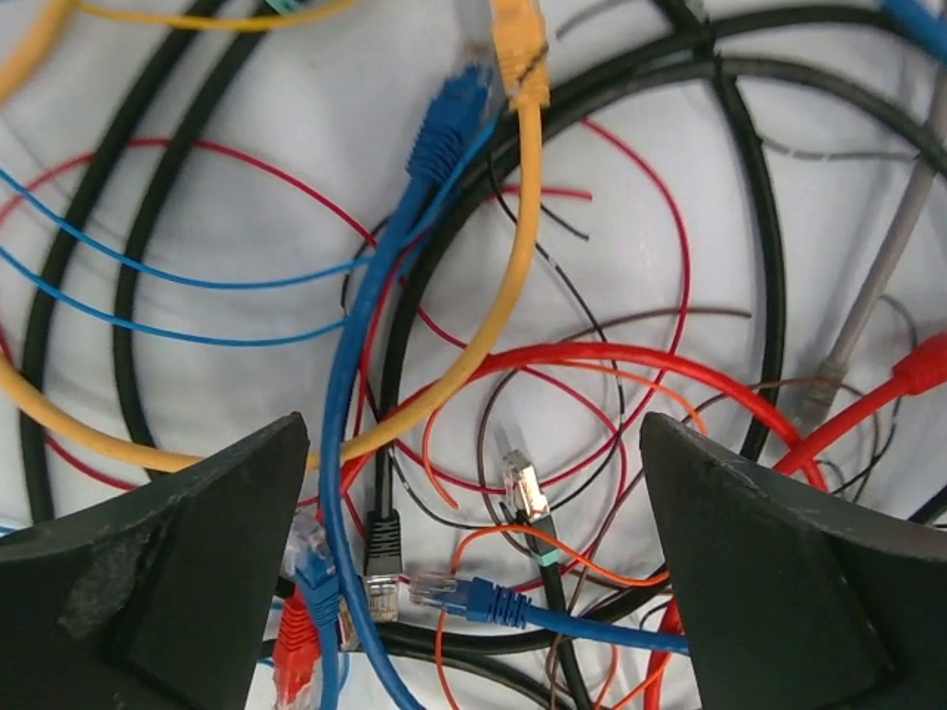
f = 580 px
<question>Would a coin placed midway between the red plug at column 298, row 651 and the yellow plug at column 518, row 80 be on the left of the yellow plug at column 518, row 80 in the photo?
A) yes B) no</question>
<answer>A</answer>
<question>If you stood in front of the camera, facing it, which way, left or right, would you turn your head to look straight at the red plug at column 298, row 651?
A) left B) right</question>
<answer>B</answer>
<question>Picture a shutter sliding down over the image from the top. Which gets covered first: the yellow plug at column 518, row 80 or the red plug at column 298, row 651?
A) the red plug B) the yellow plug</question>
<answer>B</answer>
